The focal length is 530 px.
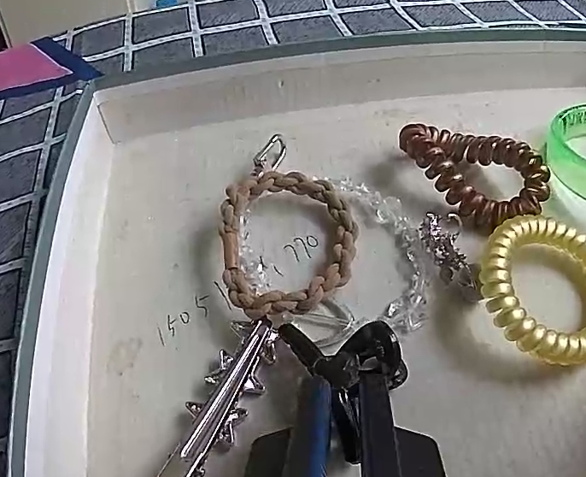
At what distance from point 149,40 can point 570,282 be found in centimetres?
27.1

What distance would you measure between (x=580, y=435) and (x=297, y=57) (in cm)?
18.3

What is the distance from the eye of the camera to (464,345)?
6.02 inches

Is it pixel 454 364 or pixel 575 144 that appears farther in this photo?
pixel 575 144

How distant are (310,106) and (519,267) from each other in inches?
4.69

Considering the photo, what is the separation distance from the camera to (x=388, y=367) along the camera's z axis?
0.14 meters

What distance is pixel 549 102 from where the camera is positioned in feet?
0.77

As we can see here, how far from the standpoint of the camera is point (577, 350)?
13.6cm

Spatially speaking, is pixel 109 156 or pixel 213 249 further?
pixel 109 156

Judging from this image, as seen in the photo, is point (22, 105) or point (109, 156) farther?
point (22, 105)

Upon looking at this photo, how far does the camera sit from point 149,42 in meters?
0.30

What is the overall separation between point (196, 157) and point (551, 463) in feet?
0.58

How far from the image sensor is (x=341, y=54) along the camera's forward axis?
22.1 cm

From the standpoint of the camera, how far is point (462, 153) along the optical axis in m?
0.20

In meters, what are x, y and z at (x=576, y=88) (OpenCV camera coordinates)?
(0.148, -0.081, 0.243)

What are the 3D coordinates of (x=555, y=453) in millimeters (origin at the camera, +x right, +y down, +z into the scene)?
(73, 61, 127)

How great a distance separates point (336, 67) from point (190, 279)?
11.4cm

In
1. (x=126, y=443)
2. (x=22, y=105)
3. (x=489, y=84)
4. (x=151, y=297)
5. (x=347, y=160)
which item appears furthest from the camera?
(x=22, y=105)

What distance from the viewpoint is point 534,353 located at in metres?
0.14

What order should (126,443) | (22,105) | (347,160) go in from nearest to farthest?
(126,443) < (347,160) < (22,105)

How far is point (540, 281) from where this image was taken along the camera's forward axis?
0.540 feet

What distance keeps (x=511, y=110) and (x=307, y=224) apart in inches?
4.70

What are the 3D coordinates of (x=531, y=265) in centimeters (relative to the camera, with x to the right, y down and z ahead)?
(8.2, 0.9, 16.9)
